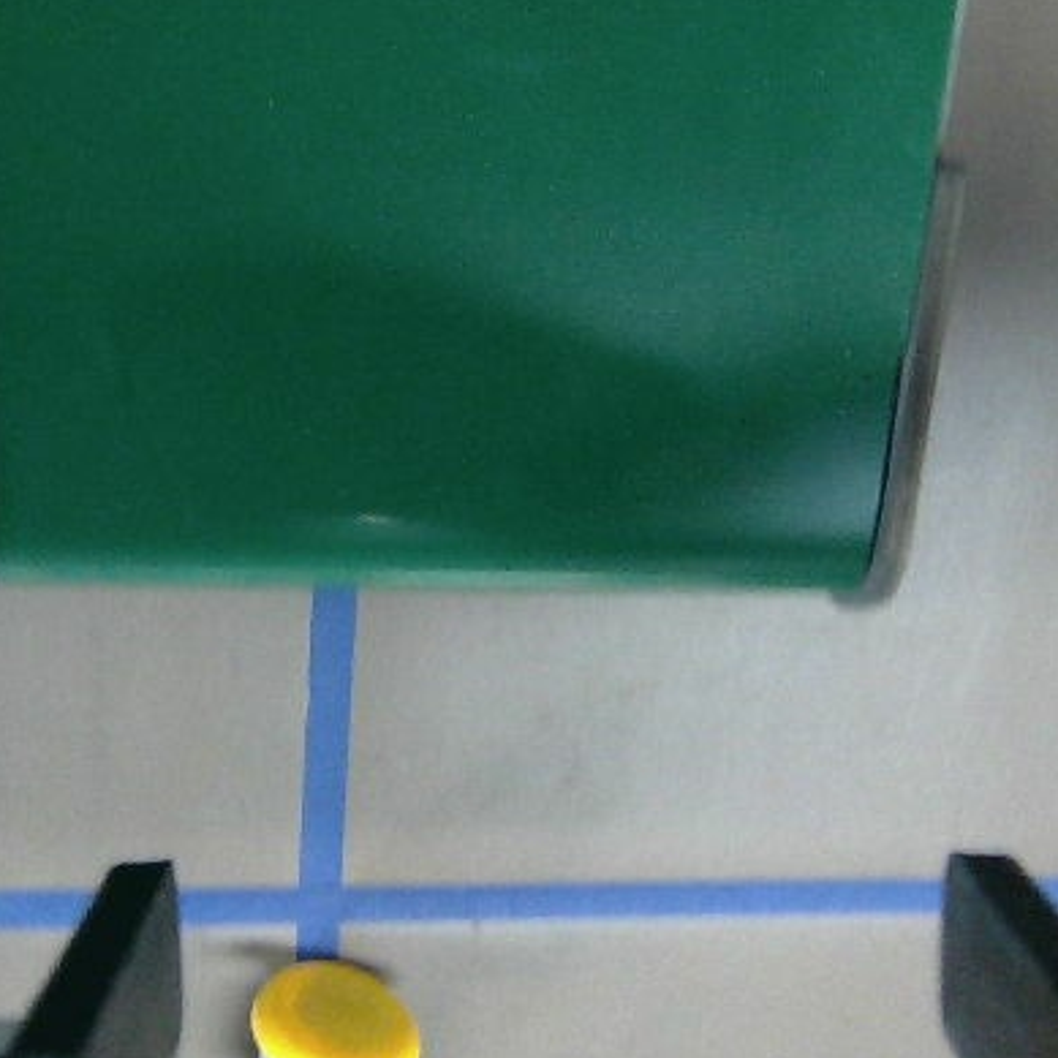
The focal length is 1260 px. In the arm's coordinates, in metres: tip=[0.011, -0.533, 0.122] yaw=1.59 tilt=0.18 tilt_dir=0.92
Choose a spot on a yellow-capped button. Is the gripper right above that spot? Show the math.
Yellow-capped button: pixel (319, 1015)
Going straight down, the gripper lands at: (440, 555)
Offset right in the picture ≈ -0.032 m
Offset up in the picture ≈ -0.101 m
Picture right, in the arm's axes = (cos(yaw), sin(yaw)) = (cos(1.59), sin(1.59)) = (-0.019, 1.000)
Picture up, in the arm's axes = (-sin(yaw), cos(yaw)) = (-1.000, -0.019)
Move = offset right * picture right + offset up * picture up = -0.032 * (-0.019, 1.000) + (-0.101) * (-1.000, -0.019) = (0.102, -0.030) m
Goal = tip + move = (0.011, -0.533) + (0.102, -0.030) = (0.113, -0.563) m
Distance to move = sqrt(0.102^2 + (-0.030)^2) = 0.106 m
Lined up (within 0.02 m)? 0.106 >= 0.02, so no
